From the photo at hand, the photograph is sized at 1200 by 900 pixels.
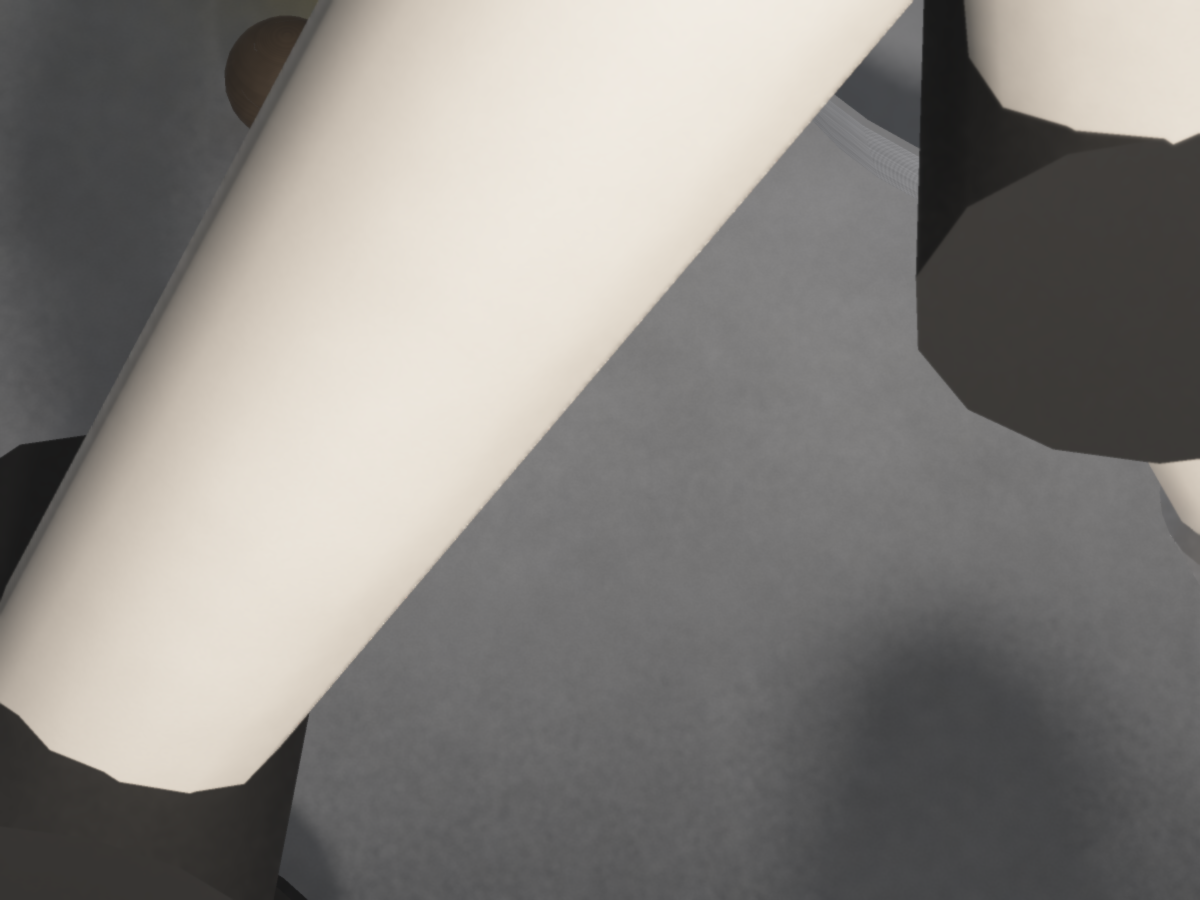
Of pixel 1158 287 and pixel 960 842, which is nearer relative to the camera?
pixel 1158 287

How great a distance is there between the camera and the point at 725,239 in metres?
0.743

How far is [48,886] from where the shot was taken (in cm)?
38.8

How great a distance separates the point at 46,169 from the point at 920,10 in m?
0.303

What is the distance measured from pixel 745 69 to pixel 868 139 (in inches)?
19.87

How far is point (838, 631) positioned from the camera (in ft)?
2.183

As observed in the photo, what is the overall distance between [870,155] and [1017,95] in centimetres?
45.2

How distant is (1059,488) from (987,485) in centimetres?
2.2

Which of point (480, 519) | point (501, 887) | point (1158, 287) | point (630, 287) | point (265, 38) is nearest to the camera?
point (630, 287)

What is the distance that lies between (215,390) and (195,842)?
111 millimetres

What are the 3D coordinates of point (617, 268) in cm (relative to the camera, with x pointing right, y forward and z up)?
(0.2, 26.0, 2.0)

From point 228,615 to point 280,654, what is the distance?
1.4cm

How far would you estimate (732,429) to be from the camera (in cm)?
70.1

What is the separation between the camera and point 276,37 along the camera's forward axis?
0.718m

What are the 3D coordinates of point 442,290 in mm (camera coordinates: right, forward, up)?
(-18, 263, 18)

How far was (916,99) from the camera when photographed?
780 mm

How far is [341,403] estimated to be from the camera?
11.22 inches

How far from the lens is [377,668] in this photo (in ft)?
2.111

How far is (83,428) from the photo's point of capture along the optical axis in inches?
26.67

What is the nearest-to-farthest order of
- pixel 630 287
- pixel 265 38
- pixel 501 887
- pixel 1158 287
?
pixel 630 287, pixel 1158 287, pixel 501 887, pixel 265 38

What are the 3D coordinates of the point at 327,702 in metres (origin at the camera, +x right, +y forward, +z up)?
(-0.075, 0.636, -0.069)

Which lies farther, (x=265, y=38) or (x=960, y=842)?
(x=265, y=38)
